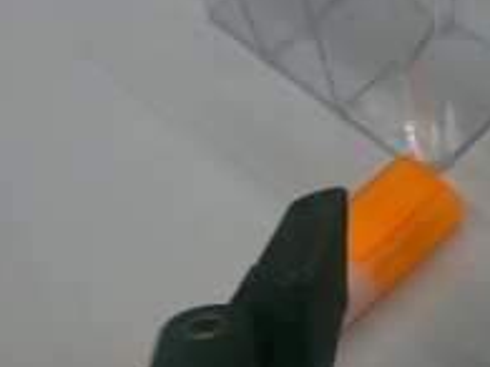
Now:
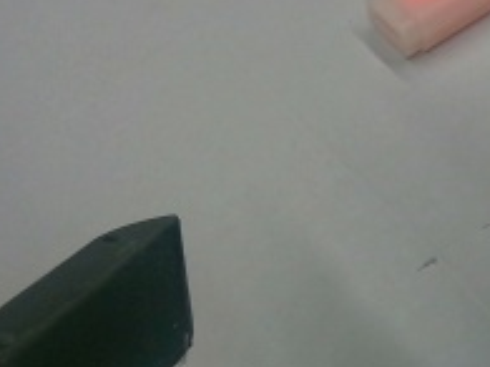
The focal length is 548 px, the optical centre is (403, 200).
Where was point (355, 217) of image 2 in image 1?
out of view
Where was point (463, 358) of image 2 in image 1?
out of view
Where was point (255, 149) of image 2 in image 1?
out of view
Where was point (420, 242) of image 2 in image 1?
out of view
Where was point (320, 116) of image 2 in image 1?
out of view
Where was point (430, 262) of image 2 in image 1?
out of view
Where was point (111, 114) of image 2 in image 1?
out of view
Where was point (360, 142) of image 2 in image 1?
out of view
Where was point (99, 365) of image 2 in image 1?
on the gripper
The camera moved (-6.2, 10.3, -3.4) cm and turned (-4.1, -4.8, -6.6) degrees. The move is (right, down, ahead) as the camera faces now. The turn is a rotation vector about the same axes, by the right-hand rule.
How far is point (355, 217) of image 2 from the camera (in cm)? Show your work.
In image 1: out of view, so can't triangulate
Estimated depth ≈ 15.3 cm
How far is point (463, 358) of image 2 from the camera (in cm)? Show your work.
In image 1: out of view, so can't triangulate
Estimated depth ≈ 13.2 cm
